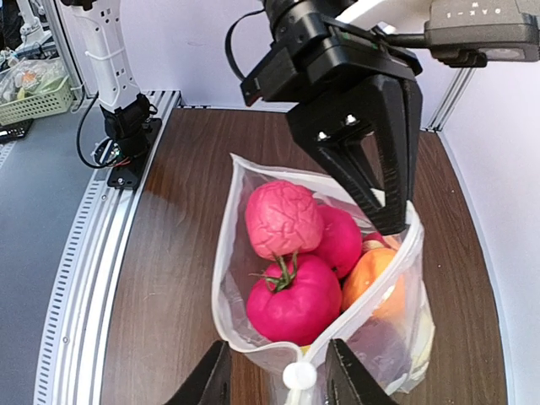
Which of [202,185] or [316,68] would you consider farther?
[202,185]

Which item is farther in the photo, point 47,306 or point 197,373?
point 47,306

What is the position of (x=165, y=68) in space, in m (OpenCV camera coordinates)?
(-0.270, -0.329, 0.627)

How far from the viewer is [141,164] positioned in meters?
0.527

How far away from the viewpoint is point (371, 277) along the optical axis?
0.220m

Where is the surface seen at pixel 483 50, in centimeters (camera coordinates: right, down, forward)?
(8.5, -6.1, 8.4)

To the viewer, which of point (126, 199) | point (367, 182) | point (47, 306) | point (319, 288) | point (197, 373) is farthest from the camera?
point (126, 199)

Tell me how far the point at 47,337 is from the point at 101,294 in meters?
0.133

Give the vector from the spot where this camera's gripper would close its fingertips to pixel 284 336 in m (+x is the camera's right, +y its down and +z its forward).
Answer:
(0.006, 0.046, 0.105)

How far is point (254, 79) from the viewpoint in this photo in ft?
0.434

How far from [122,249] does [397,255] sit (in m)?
0.448

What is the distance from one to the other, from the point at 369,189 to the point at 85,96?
821 mm

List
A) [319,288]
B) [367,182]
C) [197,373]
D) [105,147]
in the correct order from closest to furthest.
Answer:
[197,373] < [367,182] < [319,288] < [105,147]

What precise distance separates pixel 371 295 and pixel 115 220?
0.478 m

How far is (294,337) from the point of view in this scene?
196 millimetres

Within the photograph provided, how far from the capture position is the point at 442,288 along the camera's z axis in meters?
0.443

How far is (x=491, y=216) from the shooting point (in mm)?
502

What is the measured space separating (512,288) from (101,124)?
98.2cm

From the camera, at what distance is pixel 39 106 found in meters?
0.568

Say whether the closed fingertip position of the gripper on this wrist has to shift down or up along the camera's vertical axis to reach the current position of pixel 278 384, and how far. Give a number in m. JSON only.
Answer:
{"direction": "down", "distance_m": 0.204}

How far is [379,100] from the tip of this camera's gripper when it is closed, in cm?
10.9

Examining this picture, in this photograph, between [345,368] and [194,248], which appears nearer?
[345,368]

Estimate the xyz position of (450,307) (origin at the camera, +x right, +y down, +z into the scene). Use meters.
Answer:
(0.316, 0.192, 0.423)

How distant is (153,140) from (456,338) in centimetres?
71.3

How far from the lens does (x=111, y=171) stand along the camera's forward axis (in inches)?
20.14

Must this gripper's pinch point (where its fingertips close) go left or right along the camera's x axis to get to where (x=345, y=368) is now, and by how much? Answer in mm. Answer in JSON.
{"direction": "right", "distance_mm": 19}

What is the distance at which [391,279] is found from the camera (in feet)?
0.405
